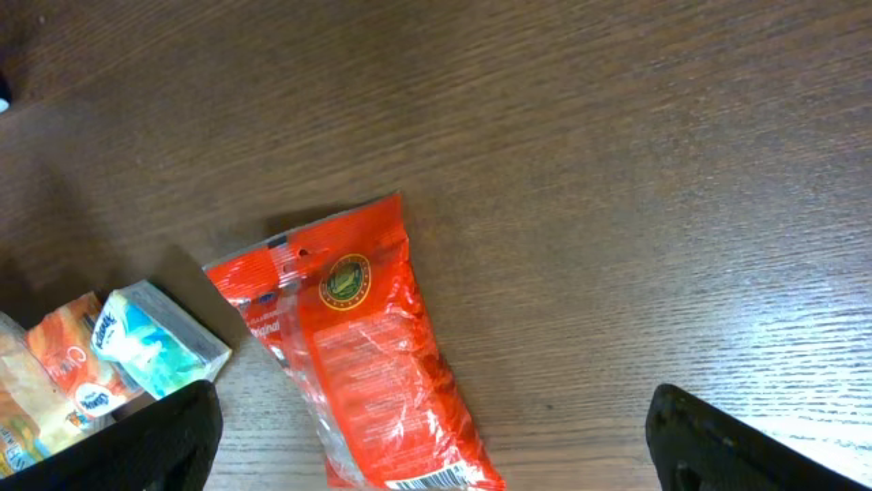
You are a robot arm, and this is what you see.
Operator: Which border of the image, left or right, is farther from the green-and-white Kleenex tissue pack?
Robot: right
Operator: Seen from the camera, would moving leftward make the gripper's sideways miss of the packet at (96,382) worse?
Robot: no
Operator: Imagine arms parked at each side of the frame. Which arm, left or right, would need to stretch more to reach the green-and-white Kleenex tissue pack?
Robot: right
